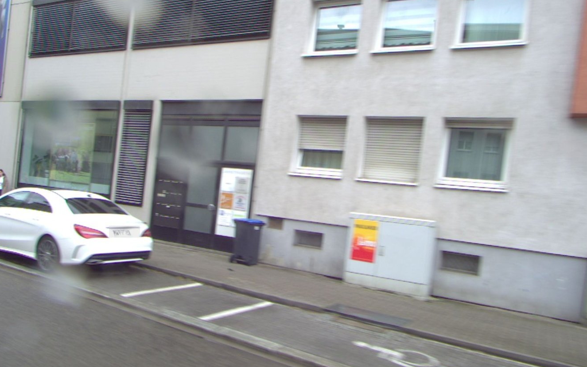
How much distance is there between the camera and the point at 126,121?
1347 centimetres

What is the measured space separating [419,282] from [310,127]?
4450 mm

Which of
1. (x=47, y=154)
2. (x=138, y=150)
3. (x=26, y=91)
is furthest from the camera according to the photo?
(x=47, y=154)

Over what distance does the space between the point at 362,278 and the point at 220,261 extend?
11.7 ft

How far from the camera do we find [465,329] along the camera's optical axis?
6.41 meters

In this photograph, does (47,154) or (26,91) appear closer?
(26,91)

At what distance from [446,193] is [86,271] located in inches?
284

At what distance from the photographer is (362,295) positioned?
8.13 metres

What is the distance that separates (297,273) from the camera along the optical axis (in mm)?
9876

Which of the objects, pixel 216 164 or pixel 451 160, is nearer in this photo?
pixel 451 160

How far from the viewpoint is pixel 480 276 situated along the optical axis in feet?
28.4

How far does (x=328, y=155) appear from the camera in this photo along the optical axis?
1089cm

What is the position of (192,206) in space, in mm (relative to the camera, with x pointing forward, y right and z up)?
(12146, -2848, -615)

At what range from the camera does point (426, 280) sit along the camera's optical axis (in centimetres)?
854

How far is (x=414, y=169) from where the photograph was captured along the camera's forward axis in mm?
9656

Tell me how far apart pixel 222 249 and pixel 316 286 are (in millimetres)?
3837

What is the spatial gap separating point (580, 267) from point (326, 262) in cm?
492

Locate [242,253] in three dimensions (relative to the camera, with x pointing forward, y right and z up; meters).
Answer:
(10.19, -1.19, -1.59)

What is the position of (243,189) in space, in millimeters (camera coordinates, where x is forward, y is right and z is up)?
(11479, -1317, -164)

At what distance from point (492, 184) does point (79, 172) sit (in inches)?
492

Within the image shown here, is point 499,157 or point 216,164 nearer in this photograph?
point 499,157

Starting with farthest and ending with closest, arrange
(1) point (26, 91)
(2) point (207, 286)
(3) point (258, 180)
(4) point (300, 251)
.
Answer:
1. (1) point (26, 91)
2. (3) point (258, 180)
3. (4) point (300, 251)
4. (2) point (207, 286)

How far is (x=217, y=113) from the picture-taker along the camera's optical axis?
12078 millimetres
